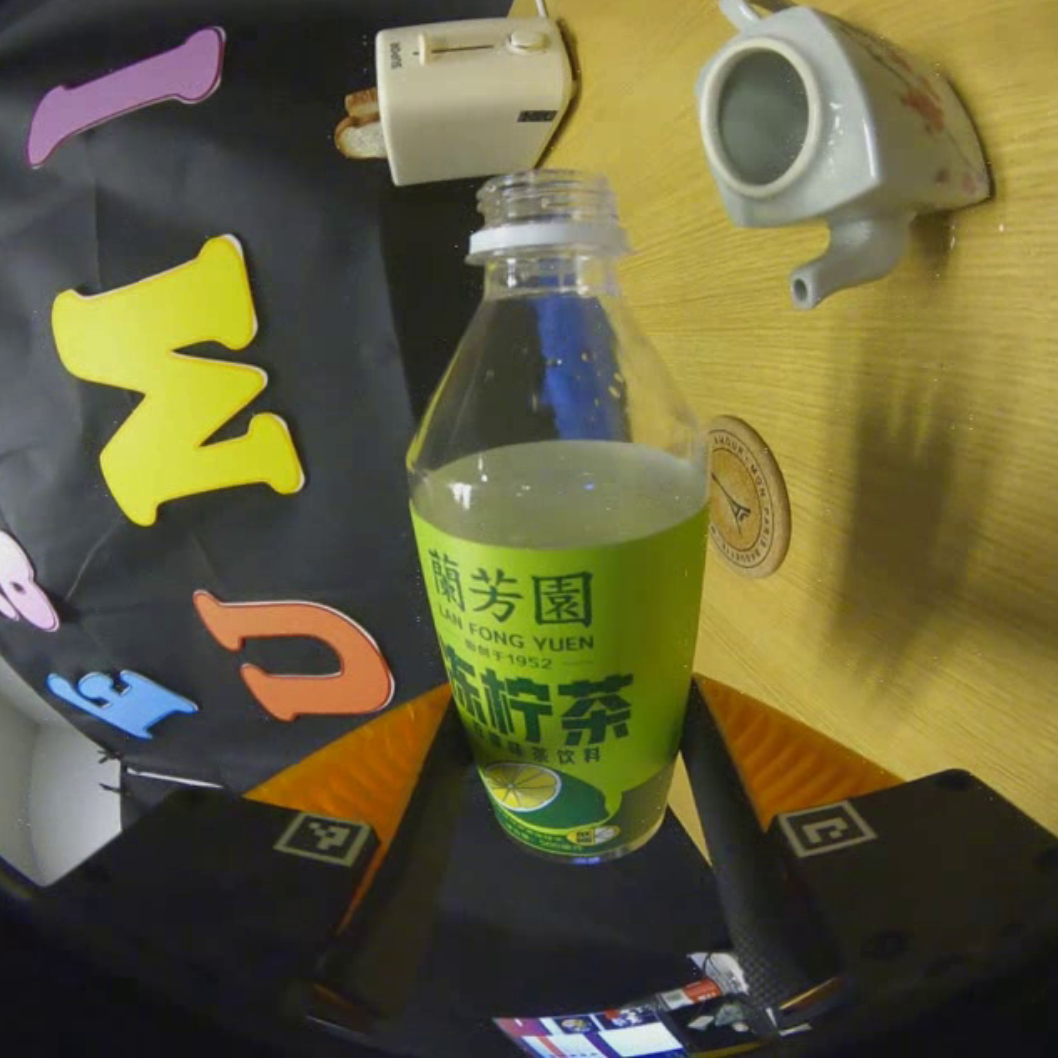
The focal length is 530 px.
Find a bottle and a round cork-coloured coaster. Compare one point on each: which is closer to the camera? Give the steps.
Bottle: at (555, 450), depth ≈ 8.6 cm
Round cork-coloured coaster: at (747, 500), depth ≈ 26.9 cm
Compare the depths: 8.6 < 26.9
Answer: bottle
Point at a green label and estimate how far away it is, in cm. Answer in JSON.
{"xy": [562, 620], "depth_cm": 8.7}
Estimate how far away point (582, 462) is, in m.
0.086
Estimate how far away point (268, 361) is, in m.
0.513
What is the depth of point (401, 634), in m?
0.665
